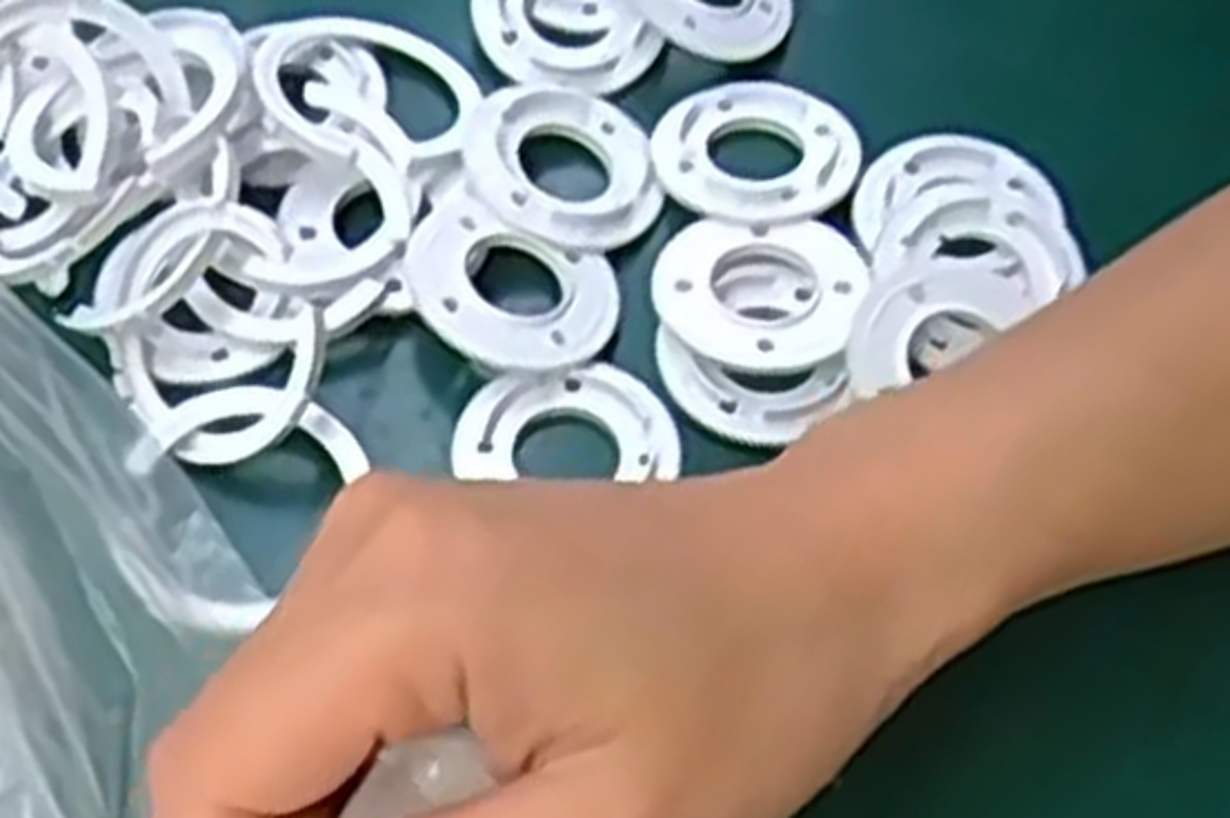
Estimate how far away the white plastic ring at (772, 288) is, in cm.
36.1
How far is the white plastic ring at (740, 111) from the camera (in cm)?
38.1
